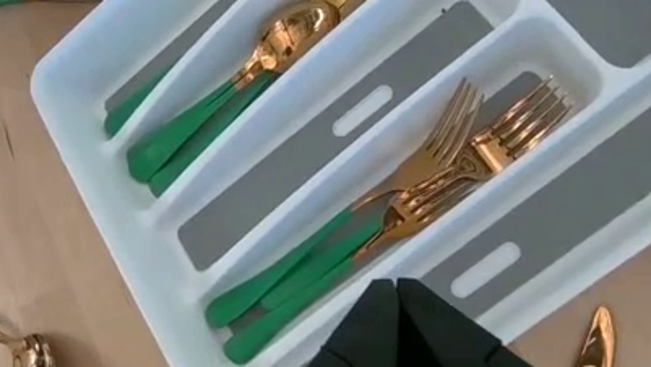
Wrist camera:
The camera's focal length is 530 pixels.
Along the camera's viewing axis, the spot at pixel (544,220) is 27.9 cm out.
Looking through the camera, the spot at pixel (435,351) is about 7.1 cm away.
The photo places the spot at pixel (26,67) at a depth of 43.3 cm.
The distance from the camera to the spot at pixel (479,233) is 28.8 cm.
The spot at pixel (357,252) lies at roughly 30.2 cm from the camera.
